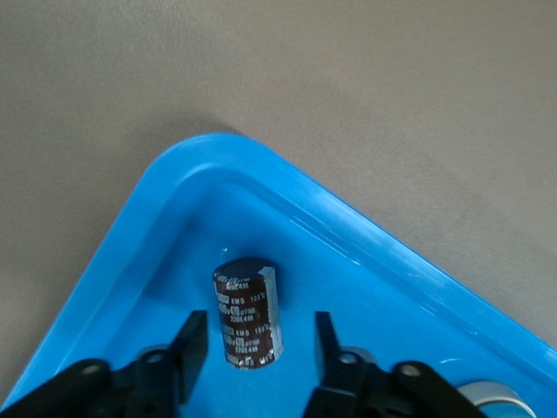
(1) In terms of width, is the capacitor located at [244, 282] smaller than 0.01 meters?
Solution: no
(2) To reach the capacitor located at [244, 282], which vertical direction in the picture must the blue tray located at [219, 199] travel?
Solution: down
